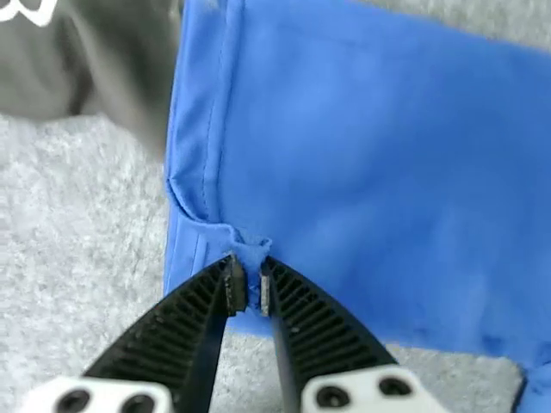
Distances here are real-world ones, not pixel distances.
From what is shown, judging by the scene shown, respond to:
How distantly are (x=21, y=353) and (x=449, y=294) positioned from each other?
0.236 m

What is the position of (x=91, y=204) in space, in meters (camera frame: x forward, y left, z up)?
(0.198, 0.088, -0.001)

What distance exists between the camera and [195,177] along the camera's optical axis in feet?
0.567

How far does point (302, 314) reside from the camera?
0.099 meters

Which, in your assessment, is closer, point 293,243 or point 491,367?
point 293,243

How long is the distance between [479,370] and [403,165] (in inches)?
5.56

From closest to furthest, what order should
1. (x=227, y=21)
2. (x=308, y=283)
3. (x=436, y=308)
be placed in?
(x=308, y=283)
(x=227, y=21)
(x=436, y=308)

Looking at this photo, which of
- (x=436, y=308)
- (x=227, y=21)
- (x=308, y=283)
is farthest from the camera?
(x=436, y=308)

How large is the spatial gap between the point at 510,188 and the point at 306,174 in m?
0.097

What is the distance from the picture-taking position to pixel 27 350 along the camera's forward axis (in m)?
0.223

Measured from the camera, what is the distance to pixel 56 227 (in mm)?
202

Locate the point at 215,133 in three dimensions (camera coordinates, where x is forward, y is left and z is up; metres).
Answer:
(0.169, 0.022, 0.030)

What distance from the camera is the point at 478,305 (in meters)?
0.196

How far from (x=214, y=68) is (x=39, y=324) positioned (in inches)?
6.75

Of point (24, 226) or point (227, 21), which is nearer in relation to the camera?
point (227, 21)

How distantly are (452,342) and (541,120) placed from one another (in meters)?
0.116

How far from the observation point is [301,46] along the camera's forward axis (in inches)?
6.52

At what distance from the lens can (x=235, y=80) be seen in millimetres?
165

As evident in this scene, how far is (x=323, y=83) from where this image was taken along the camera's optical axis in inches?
6.66

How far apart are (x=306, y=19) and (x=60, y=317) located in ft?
0.650

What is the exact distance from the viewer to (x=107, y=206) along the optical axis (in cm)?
19.9

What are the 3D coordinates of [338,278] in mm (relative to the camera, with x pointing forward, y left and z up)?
(189, -35, -37)
